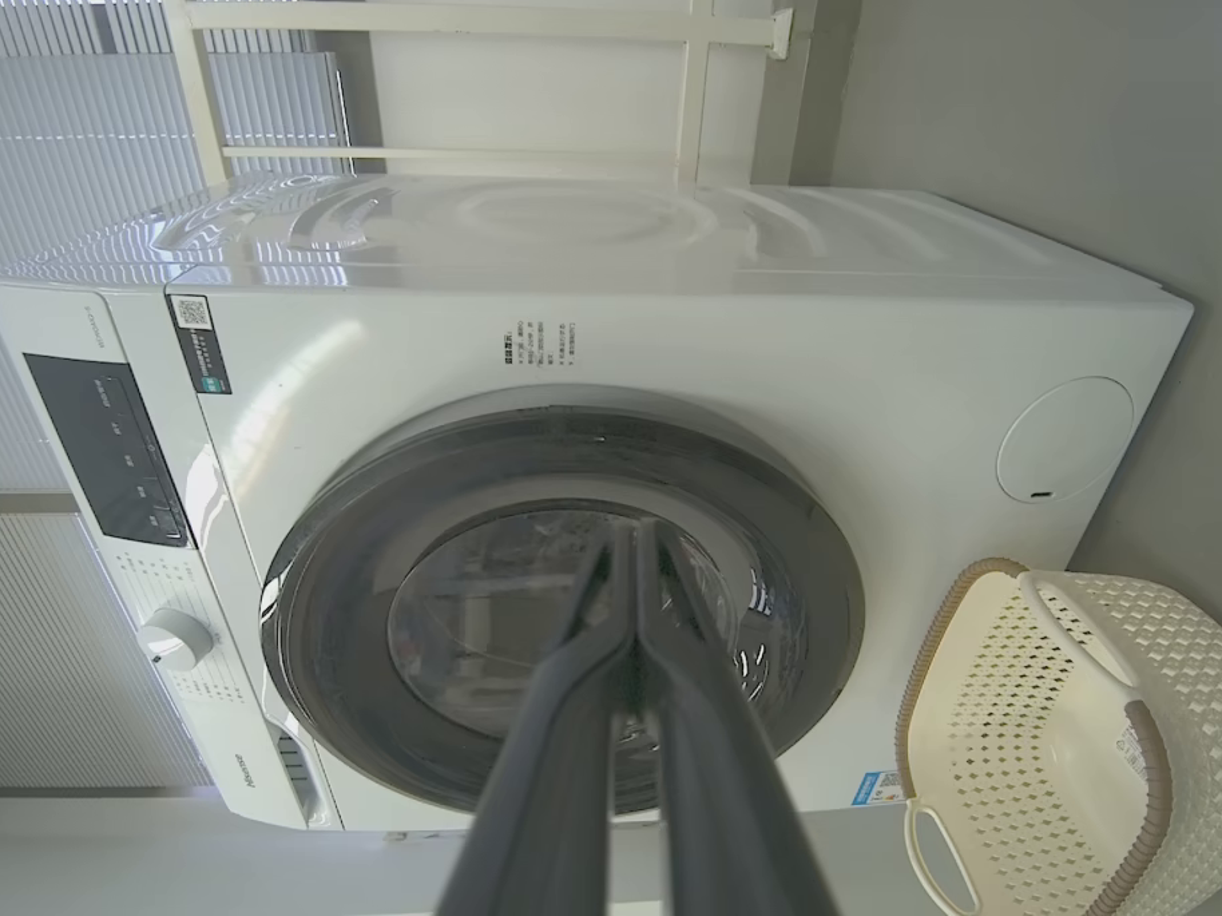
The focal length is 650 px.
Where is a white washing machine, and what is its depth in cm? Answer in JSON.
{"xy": [380, 376], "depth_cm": 40.1}
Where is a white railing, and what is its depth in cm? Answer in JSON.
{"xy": [695, 28], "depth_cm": 95.8}
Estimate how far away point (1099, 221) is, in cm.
51.7
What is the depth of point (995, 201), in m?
0.639
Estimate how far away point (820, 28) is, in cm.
90.0
